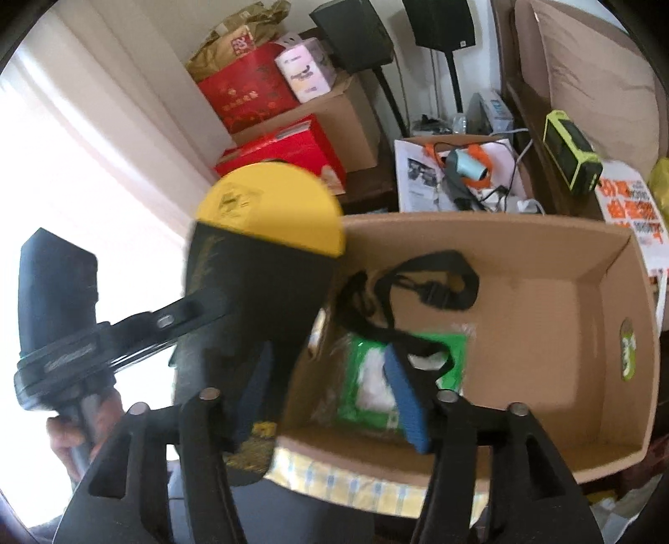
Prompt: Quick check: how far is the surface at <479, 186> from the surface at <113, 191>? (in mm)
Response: About 842 mm.

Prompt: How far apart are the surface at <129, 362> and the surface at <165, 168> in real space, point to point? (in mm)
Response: About 566 mm.

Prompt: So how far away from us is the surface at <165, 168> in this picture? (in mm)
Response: About 483 mm.

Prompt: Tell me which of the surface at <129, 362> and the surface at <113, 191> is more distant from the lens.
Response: The surface at <113, 191>.

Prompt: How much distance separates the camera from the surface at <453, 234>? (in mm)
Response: About 241 mm.

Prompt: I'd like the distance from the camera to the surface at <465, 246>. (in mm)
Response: About 252 mm.

